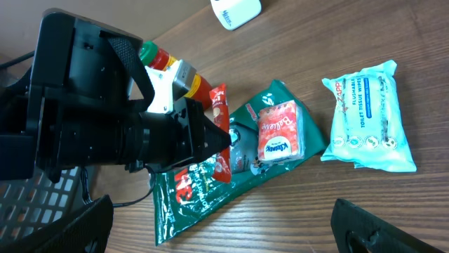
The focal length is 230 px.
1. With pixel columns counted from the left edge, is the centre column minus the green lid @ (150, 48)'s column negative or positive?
Positive.
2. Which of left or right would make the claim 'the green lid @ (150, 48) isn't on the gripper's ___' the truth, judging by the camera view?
Right.
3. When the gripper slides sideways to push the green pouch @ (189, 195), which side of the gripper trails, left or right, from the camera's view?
Right.
